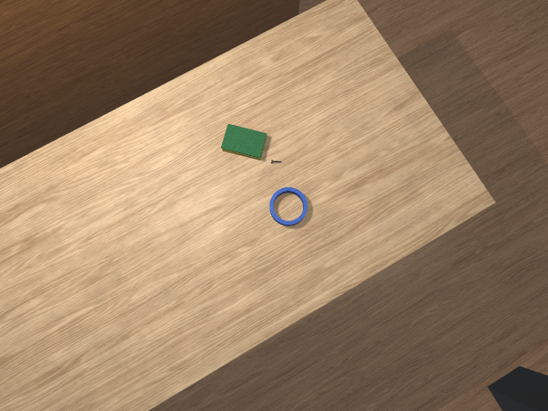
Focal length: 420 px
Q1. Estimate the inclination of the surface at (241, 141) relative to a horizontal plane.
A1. ~0°

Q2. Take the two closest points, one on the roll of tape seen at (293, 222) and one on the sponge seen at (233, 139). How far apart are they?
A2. ~10cm

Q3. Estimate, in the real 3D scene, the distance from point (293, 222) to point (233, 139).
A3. ~26cm

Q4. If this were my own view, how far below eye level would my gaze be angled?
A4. ~79°

